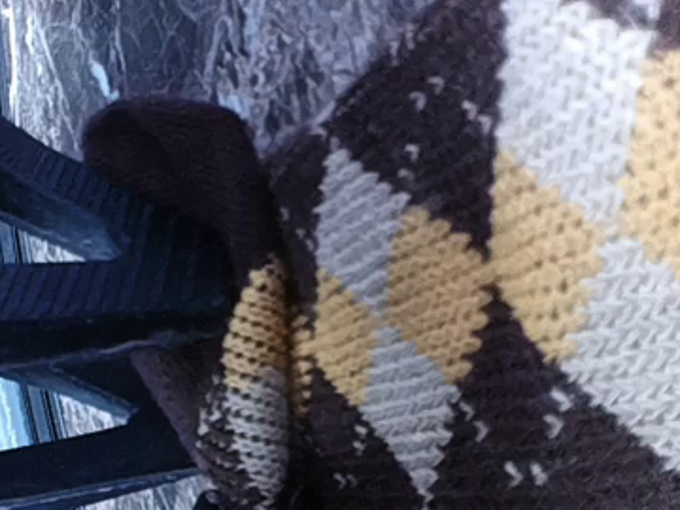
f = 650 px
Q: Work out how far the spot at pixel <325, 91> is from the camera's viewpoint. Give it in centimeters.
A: 9.2 centimeters.
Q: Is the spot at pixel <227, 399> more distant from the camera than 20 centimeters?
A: No.
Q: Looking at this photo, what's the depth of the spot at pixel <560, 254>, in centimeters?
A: 6.6 centimeters.
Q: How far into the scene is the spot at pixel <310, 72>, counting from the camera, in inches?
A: 3.7 inches.
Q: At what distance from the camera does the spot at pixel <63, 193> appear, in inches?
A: 3.5 inches.
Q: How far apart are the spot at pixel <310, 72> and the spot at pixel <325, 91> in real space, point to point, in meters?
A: 0.005 meters.
